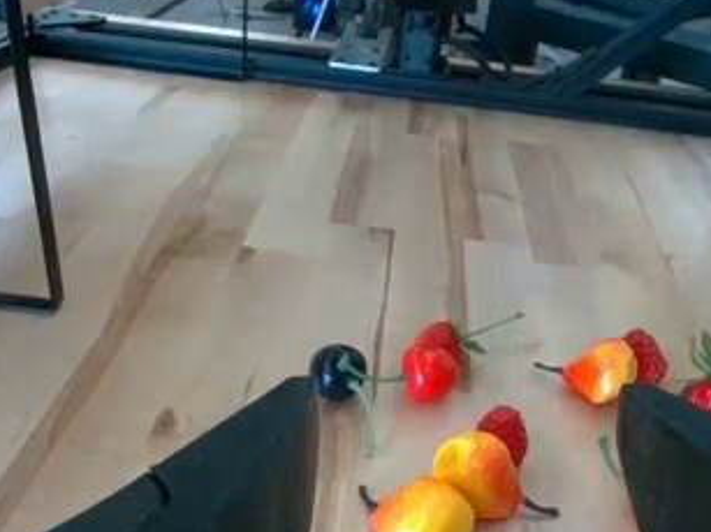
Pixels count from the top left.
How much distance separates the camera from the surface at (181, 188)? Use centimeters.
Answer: 49.8
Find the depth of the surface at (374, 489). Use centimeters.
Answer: 29.2
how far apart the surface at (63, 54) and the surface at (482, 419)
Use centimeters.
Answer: 57.6
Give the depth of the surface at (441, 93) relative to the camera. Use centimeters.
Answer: 71.3
